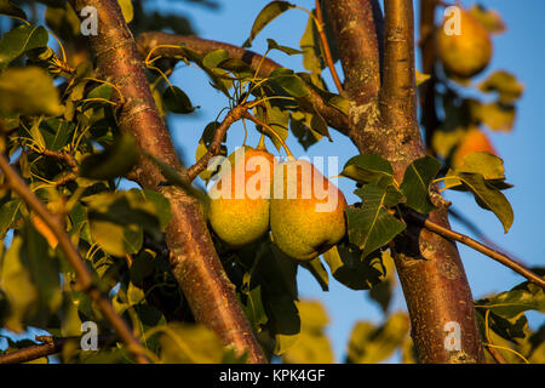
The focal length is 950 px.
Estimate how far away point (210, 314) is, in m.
0.65
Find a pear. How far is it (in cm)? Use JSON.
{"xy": [305, 210], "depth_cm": 70.3}
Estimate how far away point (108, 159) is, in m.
0.52
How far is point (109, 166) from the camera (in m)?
0.52
